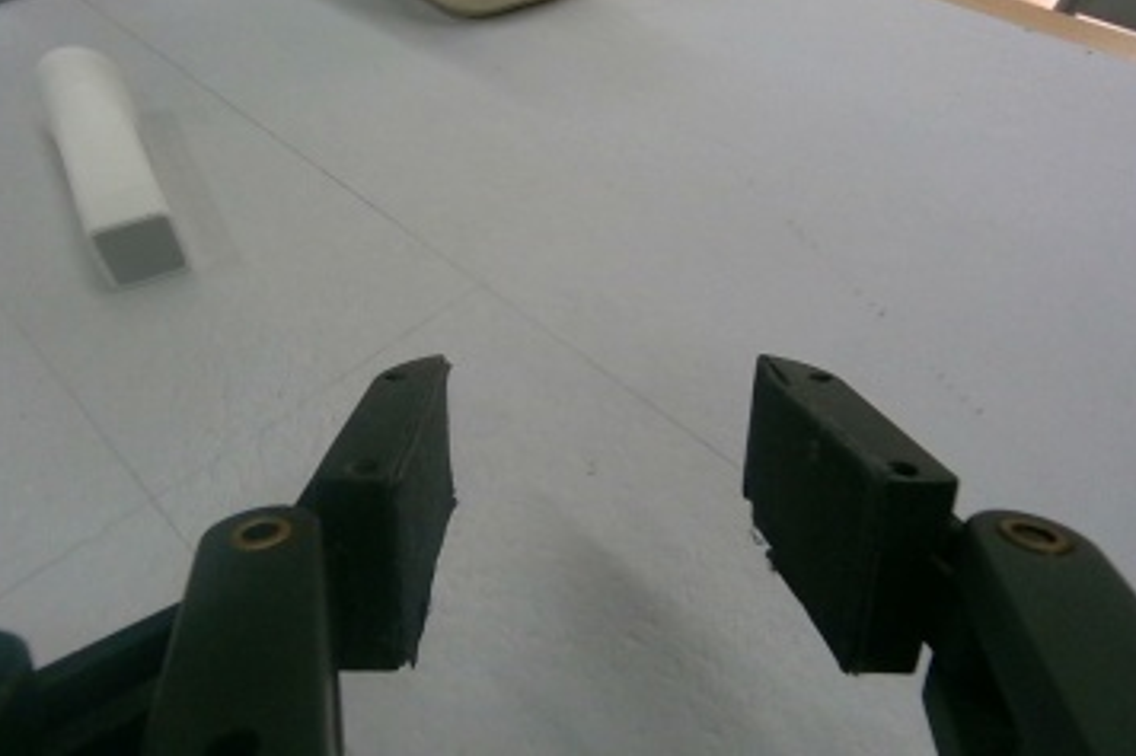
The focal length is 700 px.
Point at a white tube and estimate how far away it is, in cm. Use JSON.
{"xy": [113, 186], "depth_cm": 17.2}
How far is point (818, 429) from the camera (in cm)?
8.1
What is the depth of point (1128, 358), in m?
0.182
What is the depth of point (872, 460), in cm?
7.2
